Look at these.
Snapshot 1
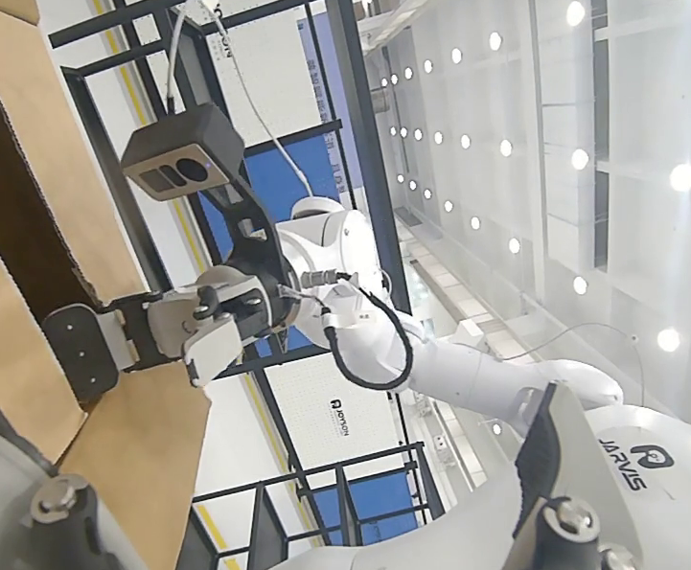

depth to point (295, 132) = 3.06 m
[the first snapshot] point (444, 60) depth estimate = 6.83 m
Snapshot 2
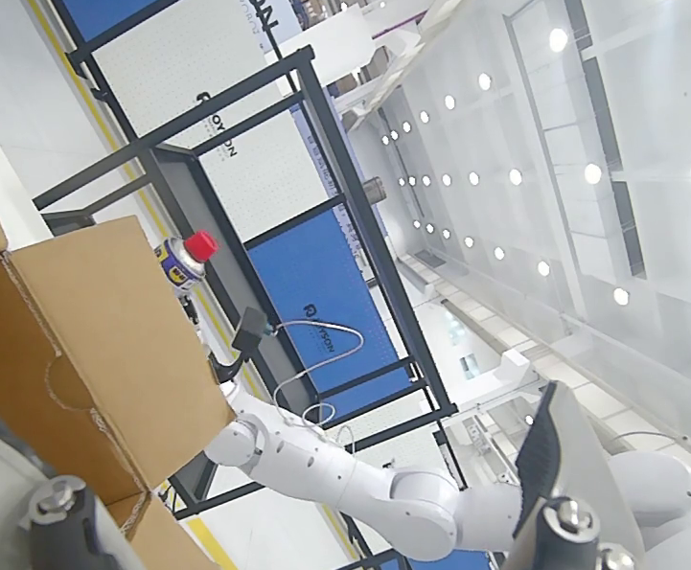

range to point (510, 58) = 5.67 m
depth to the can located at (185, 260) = 0.56 m
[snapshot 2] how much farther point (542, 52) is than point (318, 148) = 2.24 m
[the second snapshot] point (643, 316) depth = 5.35 m
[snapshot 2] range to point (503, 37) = 5.66 m
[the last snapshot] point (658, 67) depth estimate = 4.40 m
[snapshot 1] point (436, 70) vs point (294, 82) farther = point (436, 70)
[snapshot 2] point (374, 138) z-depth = 7.10 m
